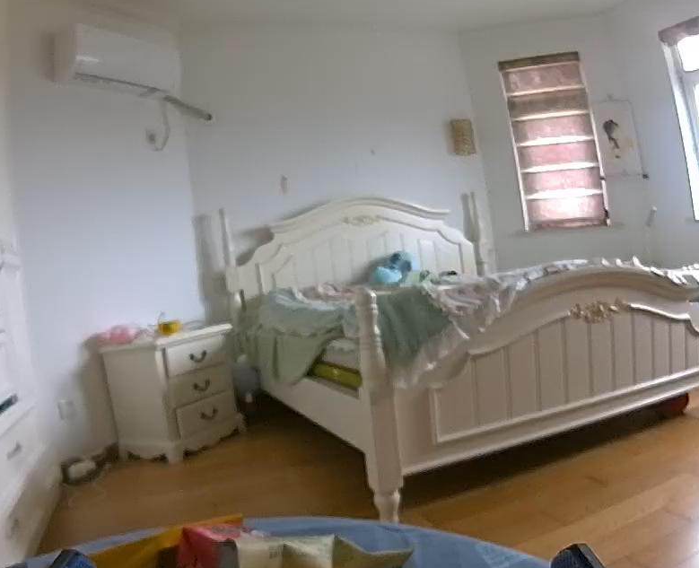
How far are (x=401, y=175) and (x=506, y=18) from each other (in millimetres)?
1647

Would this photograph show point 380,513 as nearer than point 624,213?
Yes

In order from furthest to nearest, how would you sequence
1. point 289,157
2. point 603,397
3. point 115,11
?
1. point 289,157
2. point 115,11
3. point 603,397

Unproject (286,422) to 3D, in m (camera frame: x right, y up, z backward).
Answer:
(-0.348, -0.761, -2.983)

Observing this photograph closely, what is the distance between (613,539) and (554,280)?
870 millimetres

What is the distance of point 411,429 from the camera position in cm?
160.2

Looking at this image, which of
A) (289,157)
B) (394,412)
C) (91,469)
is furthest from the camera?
(289,157)

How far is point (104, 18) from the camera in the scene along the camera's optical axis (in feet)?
9.54

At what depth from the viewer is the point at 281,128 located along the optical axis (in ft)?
12.25

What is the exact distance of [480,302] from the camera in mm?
1646

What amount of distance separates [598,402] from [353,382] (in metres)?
0.95

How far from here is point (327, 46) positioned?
390.1 centimetres

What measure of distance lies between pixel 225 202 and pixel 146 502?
210.0 cm

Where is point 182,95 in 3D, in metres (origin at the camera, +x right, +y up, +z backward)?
(-1.081, 1.314, -3.480)

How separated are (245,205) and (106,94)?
3.865 ft

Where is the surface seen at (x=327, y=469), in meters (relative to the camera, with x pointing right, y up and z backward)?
(-0.085, -0.748, -2.149)

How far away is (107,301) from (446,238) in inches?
94.60

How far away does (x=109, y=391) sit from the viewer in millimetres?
2649

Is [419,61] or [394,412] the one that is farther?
[419,61]

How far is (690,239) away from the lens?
3369 mm

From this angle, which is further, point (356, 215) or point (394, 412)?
point (356, 215)

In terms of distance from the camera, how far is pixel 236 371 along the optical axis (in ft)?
10.13

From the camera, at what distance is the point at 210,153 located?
3544 mm
